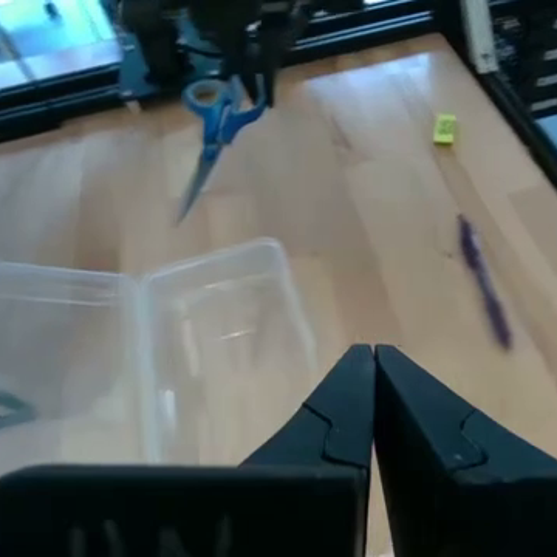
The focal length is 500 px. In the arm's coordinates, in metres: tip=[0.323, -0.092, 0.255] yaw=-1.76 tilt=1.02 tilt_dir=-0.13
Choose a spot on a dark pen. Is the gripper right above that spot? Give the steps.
Dark pen: pixel (466, 231)
Going straight down, the gripper lands: below the image
Offset right in the image: about 0.093 m
Offset up in the image: about 0.272 m
Image right, in the arm's axes = (cos(yaw), sin(yaw)) = (cos(-1.76), sin(-1.76)) = (-0.188, -0.982)
Image up, in the arm's axes = (-sin(yaw), cos(yaw)) = (0.982, -0.188)
Move = offset right * image right + offset up * image up = 0.093 * (-0.188, -0.982) + 0.272 * (0.982, -0.188) = (0.250, -0.142) m
Target = tip + move = (0.323, -0.092) + (0.250, -0.142) = (0.573, -0.234) m
Distance to move = sqrt(0.250^2 + (-0.142)^2) = 0.288 m
Lined up (within 0.02 m)? 0.288 >= 0.02, so no
